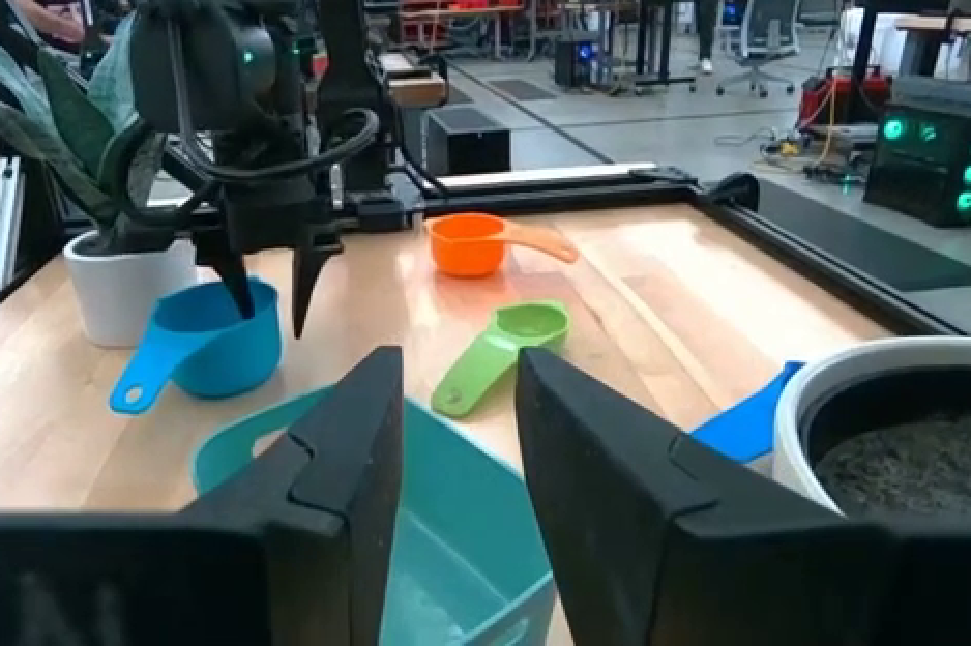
To reach where the basket at pixel x=471, y=593 sits, must the blue cup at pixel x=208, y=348 move closer to the camera or farther from the camera? Closer.
With the gripper fixed, is moving the blue cup to the right what it would take to align them? Yes.
Can you tell me which way the gripper should slide sideways to line up with the basket at pixel x=471, y=593? Right.
Imagine the robot picked up the white pot at pixel x=121, y=282 and placed it at the basket at pixel x=471, y=593. Would it have moved the object closer to the camera or farther from the camera? Closer.
Getting the basket at pixel x=471, y=593 to the white pot at pixel x=121, y=282 means moving it which way on screen, right or left? Left.
Is the white pot at pixel x=121, y=282 down or up from the basket at pixel x=471, y=593 as it appears in the image? Up.
